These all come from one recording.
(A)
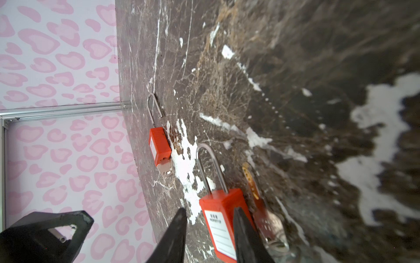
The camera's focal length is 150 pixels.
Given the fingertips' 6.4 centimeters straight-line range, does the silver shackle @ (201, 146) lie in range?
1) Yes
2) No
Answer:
1) Yes
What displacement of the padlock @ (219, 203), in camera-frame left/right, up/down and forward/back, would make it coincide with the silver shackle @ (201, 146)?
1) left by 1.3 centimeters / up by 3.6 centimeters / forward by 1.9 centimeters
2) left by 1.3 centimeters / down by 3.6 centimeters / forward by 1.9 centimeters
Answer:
1) left by 1.3 centimeters / up by 3.6 centimeters / forward by 1.9 centimeters
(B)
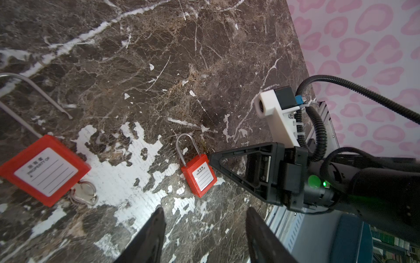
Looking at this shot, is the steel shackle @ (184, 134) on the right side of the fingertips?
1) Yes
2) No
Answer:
2) No
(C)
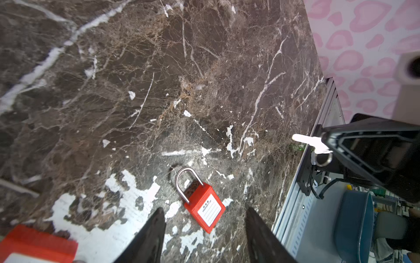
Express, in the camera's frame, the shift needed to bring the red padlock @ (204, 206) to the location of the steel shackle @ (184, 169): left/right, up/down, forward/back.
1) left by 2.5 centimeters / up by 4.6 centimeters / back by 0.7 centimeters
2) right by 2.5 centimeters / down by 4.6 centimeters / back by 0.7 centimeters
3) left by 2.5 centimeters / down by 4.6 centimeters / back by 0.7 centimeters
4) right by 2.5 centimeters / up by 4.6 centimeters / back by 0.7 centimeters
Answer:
1) left by 2.5 centimeters / up by 4.6 centimeters / back by 0.7 centimeters
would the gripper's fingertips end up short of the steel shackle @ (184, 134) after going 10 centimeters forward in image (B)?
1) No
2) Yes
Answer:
2) Yes
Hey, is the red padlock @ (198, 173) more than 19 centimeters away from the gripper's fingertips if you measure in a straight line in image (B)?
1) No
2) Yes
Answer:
1) No
